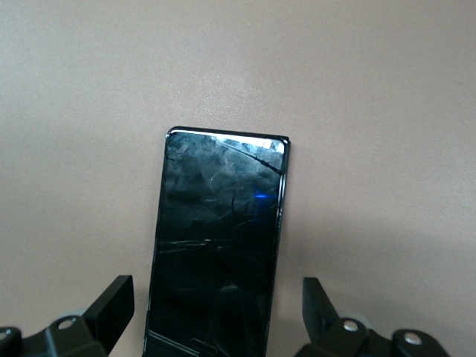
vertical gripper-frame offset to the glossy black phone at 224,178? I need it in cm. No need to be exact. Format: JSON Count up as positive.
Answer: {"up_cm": 6}
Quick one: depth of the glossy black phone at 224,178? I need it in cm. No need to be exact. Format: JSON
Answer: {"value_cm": 17}
